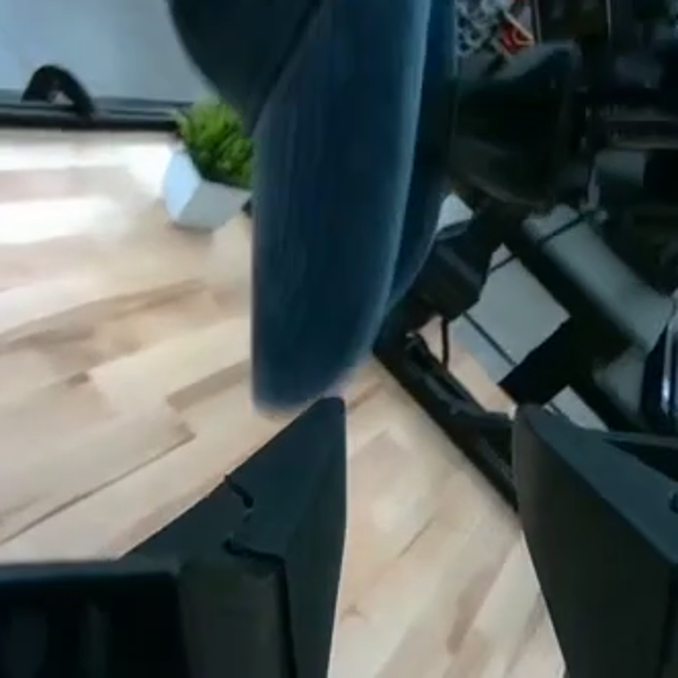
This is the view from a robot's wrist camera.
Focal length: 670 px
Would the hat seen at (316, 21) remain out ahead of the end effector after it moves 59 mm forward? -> no
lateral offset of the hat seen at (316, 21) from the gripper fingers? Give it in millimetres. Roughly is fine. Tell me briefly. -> Estimate: 22 mm to the left.
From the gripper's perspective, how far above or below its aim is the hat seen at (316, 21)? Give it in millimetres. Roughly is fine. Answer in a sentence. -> It's 65 mm up.
